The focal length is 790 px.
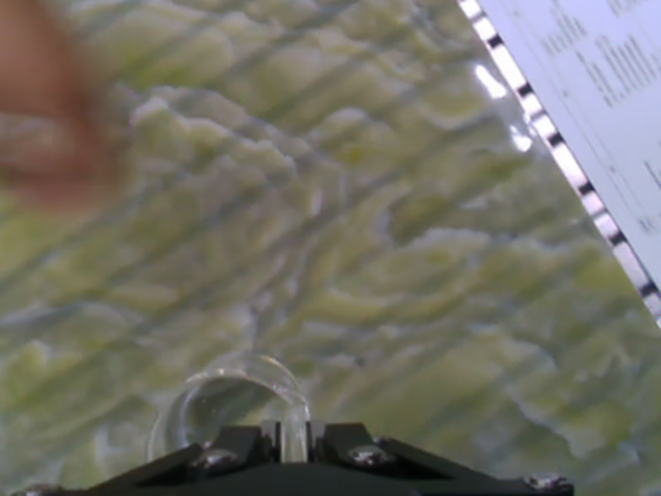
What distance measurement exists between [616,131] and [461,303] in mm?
159

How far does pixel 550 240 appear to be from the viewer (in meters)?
0.547

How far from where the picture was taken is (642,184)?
1.796 feet

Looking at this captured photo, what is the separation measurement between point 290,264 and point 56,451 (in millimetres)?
207

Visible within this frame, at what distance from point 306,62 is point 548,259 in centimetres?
21.6

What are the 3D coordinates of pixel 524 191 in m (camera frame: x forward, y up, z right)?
(0.547, 0.039, 0.134)

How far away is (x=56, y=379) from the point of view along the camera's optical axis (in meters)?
0.547

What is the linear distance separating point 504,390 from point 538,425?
32mm

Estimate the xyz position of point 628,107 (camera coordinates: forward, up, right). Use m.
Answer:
(0.547, 0.097, 0.205)

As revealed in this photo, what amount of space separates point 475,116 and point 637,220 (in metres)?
0.132

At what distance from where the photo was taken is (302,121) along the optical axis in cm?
54.6

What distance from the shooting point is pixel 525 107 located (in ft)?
1.793

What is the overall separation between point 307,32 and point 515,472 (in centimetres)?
33.5

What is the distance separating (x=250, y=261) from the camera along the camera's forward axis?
547 millimetres

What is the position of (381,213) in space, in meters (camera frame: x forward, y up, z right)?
(0.547, 0.024, 0.035)

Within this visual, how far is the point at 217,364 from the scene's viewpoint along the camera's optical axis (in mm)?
547

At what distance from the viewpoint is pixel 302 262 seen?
1.795 feet

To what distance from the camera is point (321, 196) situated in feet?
1.793
